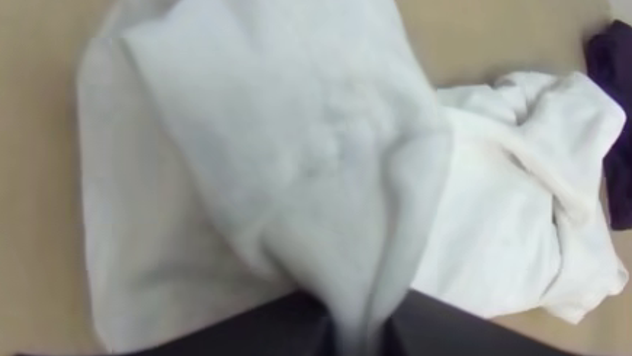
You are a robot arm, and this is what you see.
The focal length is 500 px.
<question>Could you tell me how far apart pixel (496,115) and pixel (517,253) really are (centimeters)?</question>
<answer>Around 9.7 cm</answer>
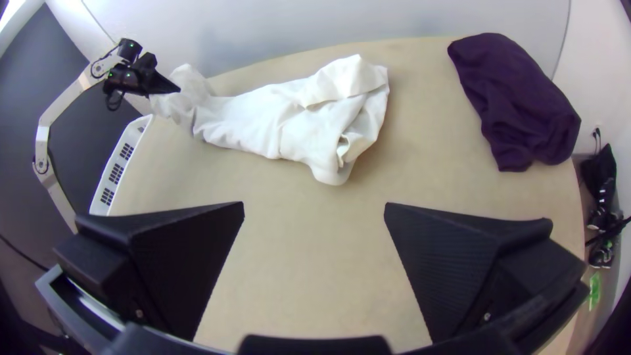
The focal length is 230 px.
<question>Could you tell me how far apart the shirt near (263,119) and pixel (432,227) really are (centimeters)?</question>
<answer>Around 35.8 cm</answer>
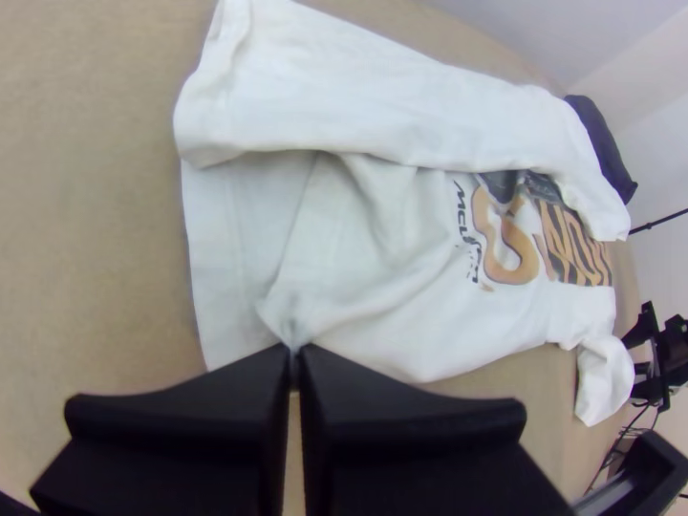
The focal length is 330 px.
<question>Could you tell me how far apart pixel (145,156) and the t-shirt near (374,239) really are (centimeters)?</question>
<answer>Around 13.8 cm</answer>
